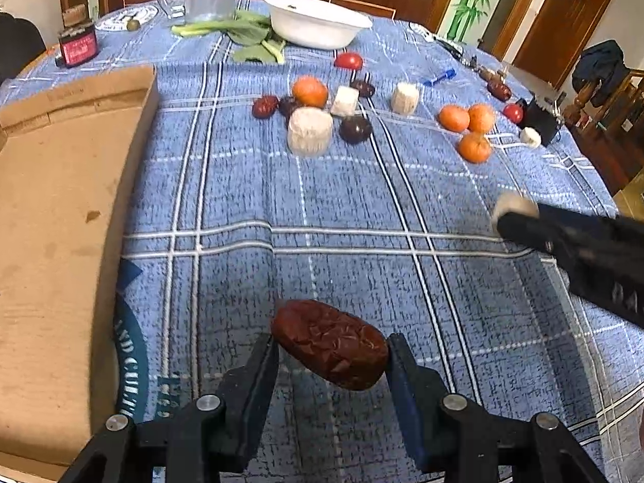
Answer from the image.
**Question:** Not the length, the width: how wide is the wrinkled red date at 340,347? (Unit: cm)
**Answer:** Best guess: 2.4 cm.

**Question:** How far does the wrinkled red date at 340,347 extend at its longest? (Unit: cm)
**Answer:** About 4.4 cm, I think.

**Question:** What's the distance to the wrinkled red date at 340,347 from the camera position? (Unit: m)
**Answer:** Somewhere near 0.105 m.

